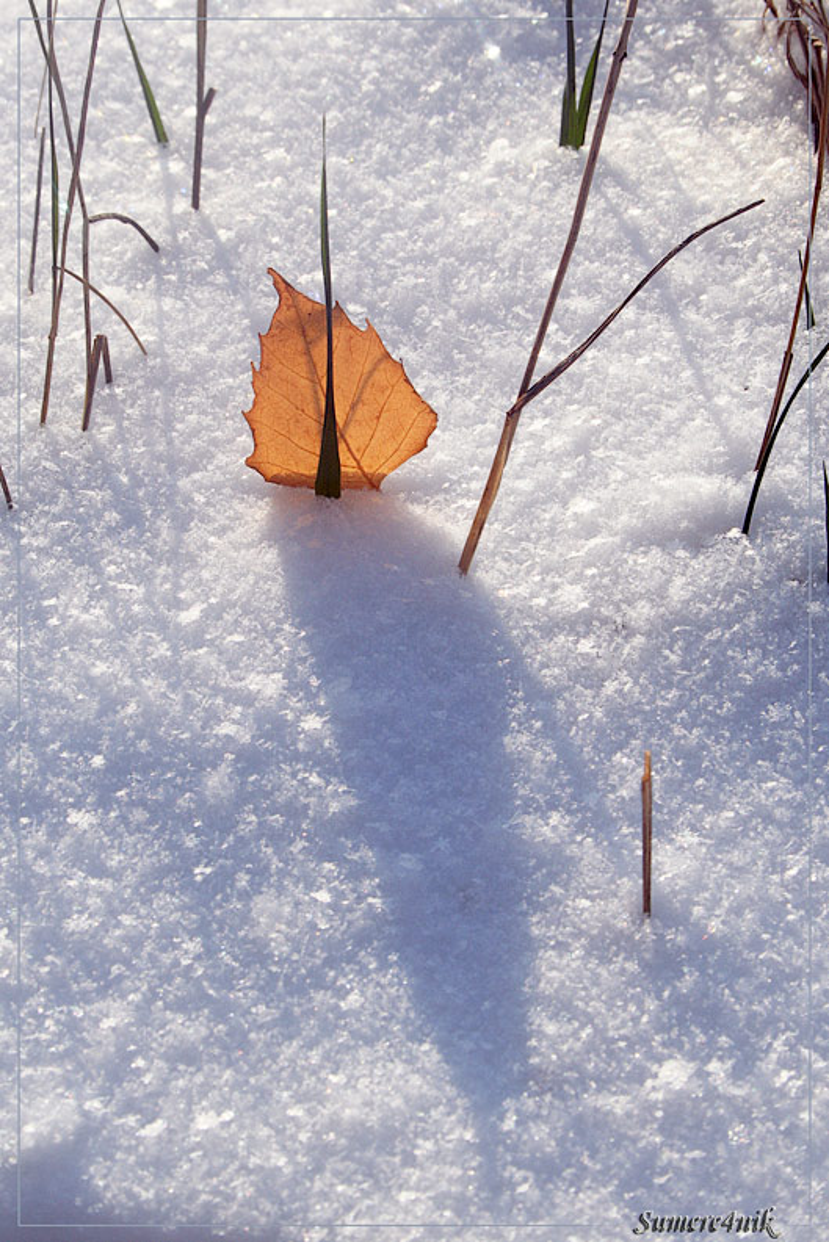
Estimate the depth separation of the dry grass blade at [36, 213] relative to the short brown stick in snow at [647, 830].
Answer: 89 millimeters.
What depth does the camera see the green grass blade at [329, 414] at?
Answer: 358 millimeters.
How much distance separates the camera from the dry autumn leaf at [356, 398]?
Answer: 368 millimeters.
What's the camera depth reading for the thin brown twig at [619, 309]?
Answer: 327 millimeters.
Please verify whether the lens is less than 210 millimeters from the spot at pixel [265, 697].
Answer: No.
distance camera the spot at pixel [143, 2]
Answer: 483 millimeters.
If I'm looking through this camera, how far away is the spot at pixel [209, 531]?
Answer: 379 millimeters.
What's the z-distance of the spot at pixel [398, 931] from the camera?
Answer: 328 millimeters.
